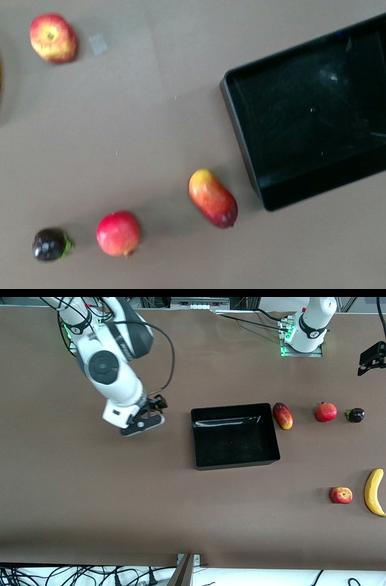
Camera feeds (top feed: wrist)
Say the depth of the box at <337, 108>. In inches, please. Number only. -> 24.5
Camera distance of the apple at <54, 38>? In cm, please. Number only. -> 51.6
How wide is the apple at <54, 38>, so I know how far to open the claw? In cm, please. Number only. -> 7.0
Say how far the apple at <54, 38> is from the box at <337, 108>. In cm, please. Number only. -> 50.9
